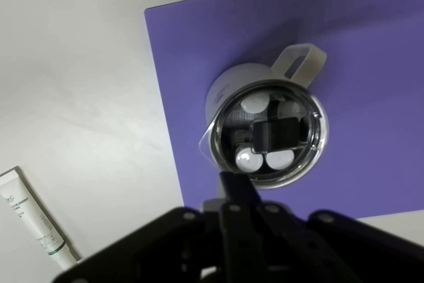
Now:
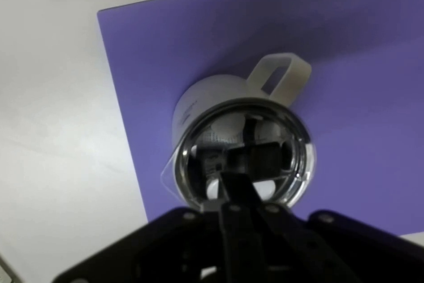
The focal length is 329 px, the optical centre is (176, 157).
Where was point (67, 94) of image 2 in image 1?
[116, 80]
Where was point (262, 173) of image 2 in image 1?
[282, 144]
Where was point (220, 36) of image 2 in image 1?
[248, 29]
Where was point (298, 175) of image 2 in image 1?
[313, 145]
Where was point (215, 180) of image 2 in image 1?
[244, 150]
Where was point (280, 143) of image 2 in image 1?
[298, 118]
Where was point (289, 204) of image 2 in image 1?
[304, 171]
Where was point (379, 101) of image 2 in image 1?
[393, 86]
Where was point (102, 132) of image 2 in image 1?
[144, 113]
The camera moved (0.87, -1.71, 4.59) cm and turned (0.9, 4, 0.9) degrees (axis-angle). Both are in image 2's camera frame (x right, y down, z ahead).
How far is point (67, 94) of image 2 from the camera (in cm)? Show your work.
In image 1: (116, 80)
Lens distortion: small
With the camera's turn undone = (116, 80) rotated by (-0.9, -4, -0.9) degrees = (91, 85)
Parallax in x = 91 − 67 = 24 px
Pixels from centre = 91 − 176 = -85 px
Depth = (focal length × move right − pixels from centre × move ahead) ÷ parallax = (329 × 0.87 − (-85) × 4.59) ÷ 24 = (286.23 − (-390.15)) ÷ 24 = 676.38 ÷ 24 = 28.2 cm
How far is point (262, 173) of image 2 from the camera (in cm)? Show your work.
In image 1: (282, 144)
Lens distortion: small
With the camera's turn undone = (282, 144) rotated by (-0.9, -4, -0.9) degrees = (257, 148)
Parallax in y = 148 − 173 = -25 px
Pixels from centre = 148 − 157 = -9 px
Depth = (focal length × move down − pixels from centre × move ahead) ÷ parallax = (329 × (-1.71) − (-9) × 4.59) ÷ (-25) = (-562.59 − (-41.31)) ÷ (-25) = -521.28 ÷ (-25) = 20.9 cm
